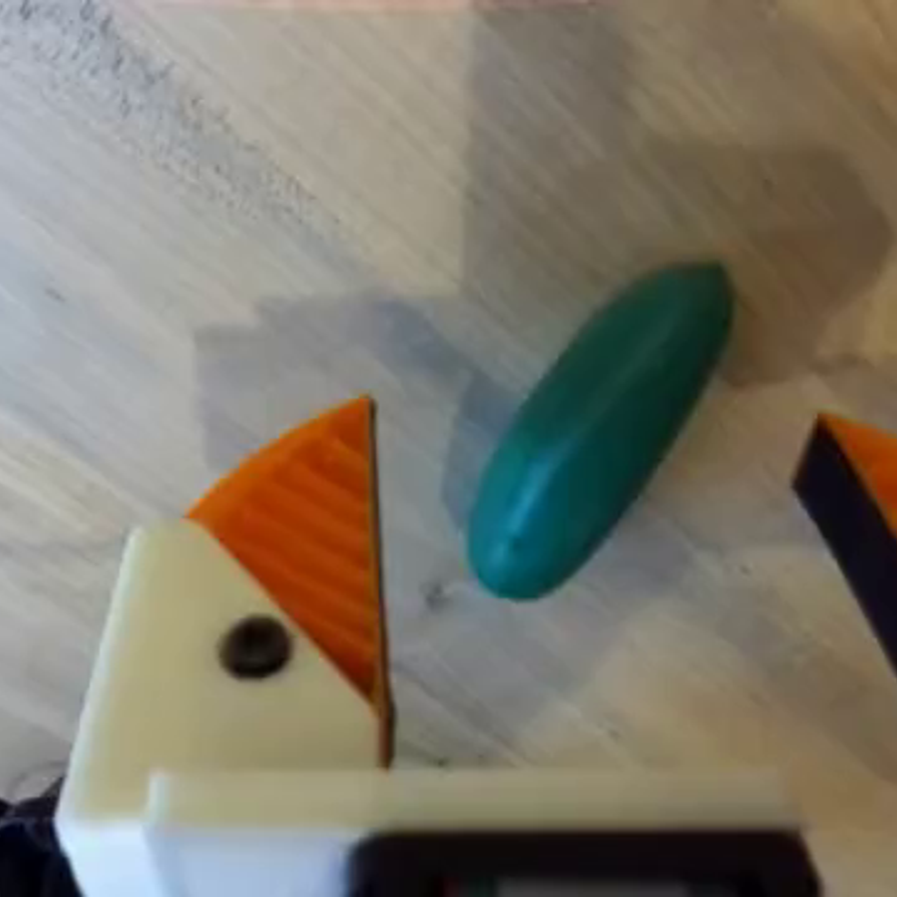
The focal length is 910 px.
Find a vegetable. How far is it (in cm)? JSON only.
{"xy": [601, 429], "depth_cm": 19.5}
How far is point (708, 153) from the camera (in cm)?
19.6
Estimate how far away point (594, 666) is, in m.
0.25
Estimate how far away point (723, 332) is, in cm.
19.9
